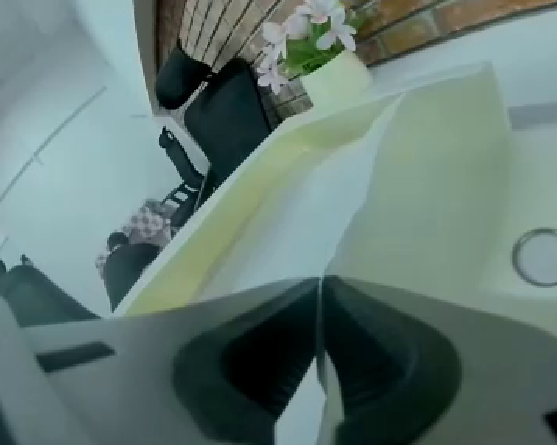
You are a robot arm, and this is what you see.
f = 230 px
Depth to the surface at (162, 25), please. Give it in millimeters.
about 876 mm
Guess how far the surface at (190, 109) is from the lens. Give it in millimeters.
about 997 mm
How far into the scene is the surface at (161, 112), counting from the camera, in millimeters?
about 2601 mm
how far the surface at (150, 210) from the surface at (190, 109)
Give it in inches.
about 68.8 in
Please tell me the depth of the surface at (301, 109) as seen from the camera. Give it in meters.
about 0.715 m
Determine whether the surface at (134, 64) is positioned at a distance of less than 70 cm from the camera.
no
